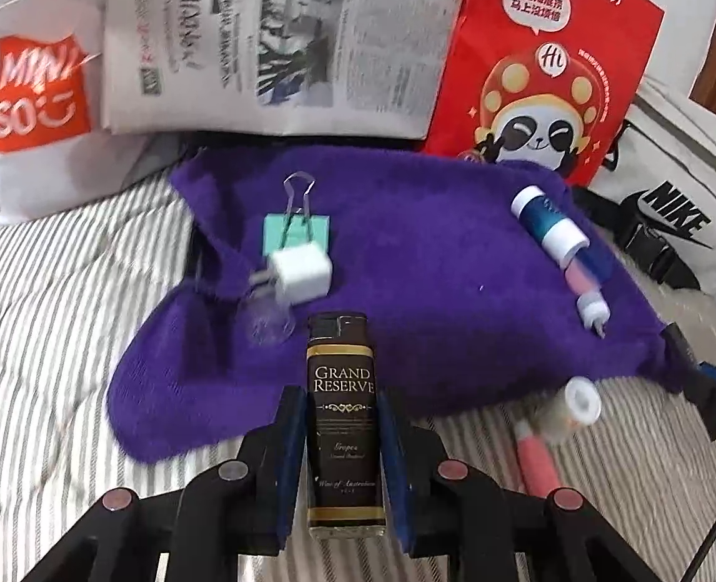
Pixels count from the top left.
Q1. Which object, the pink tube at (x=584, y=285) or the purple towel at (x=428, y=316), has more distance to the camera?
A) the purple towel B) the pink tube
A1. B

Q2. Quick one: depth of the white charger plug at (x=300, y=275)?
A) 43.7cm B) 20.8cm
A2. B

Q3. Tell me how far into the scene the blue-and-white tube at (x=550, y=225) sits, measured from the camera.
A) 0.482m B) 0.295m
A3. B

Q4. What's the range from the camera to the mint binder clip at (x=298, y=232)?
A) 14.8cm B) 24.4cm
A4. B

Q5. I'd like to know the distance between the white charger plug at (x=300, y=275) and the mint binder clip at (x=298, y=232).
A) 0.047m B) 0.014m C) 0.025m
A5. A

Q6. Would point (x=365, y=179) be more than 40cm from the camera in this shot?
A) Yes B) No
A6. B

